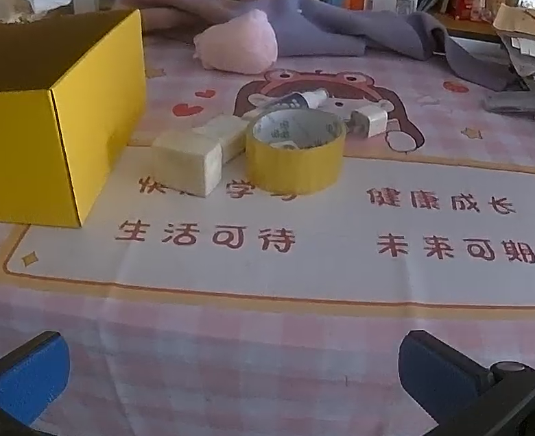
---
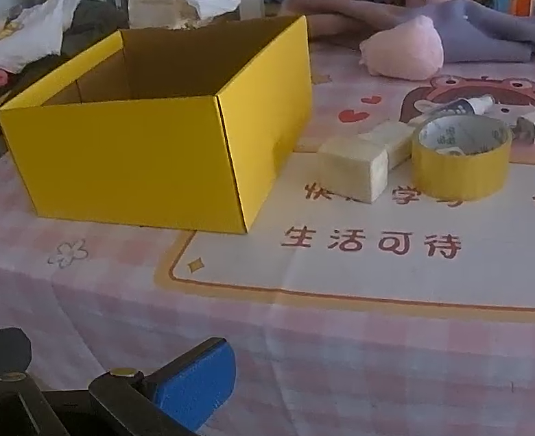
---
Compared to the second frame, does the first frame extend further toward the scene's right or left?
Right.
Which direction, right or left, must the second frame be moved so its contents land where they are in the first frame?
Left.
